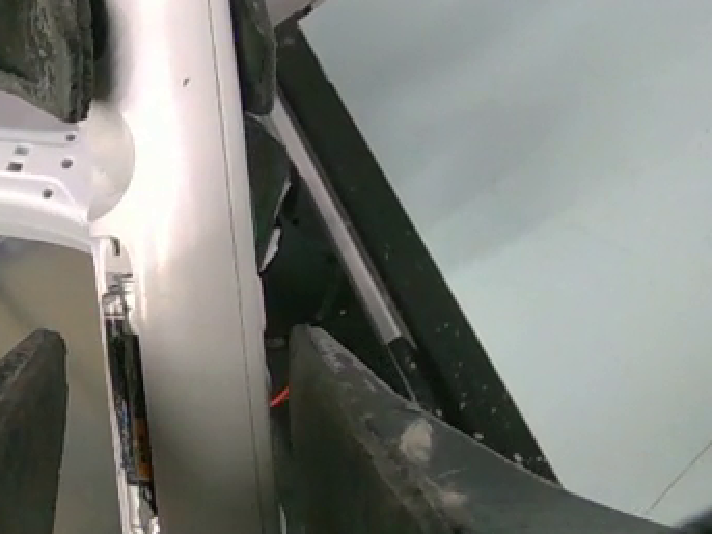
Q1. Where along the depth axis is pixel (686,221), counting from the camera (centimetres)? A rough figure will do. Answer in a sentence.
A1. From the lens, pixel (686,221) is about 45 cm away.

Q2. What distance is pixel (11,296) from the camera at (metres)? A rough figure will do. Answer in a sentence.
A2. The estimated depth of pixel (11,296) from the camera is 0.70 m.

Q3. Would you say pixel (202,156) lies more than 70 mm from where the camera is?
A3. yes

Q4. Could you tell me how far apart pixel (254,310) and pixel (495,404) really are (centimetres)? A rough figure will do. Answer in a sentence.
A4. A straight line from pixel (254,310) to pixel (495,404) would be 33 cm long.

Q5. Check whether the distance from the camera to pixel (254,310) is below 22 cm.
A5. yes

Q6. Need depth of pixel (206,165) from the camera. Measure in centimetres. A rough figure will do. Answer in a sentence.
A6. Along the camera's viewing axis, pixel (206,165) is 13 cm out.

